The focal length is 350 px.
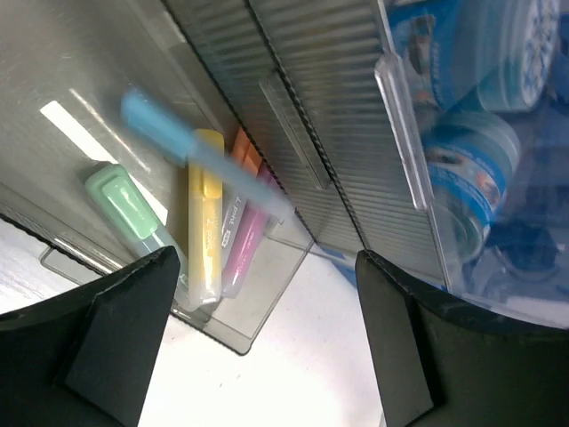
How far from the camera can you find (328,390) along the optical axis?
0.456 metres

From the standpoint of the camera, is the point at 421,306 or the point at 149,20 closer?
the point at 421,306

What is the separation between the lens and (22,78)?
0.560 feet

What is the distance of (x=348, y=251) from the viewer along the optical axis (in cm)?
24.9

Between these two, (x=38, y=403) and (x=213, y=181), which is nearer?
(x=38, y=403)

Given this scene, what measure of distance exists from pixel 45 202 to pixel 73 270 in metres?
0.044

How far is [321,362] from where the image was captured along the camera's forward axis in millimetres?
430

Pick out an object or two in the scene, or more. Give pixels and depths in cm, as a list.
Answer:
- pink highlighter (242,257): 27.5 cm
- blue pen (191,151): 21.0 cm
- green highlighter (124,206): 19.8 cm
- yellow highlighter (207,222): 23.4 cm

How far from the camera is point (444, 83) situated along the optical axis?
0.170 metres

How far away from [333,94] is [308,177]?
0.219 feet

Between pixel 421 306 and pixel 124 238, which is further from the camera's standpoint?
pixel 124 238

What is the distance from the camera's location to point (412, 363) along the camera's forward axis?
88 mm

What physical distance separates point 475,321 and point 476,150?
139mm

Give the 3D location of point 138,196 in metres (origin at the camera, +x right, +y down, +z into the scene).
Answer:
(-0.082, -0.012, 0.204)

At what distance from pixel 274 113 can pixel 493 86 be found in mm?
105

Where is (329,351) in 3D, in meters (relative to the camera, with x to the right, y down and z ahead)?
(0.065, 0.170, 0.439)

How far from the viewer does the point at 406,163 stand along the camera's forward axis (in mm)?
137

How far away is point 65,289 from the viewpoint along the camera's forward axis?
20.4 centimetres
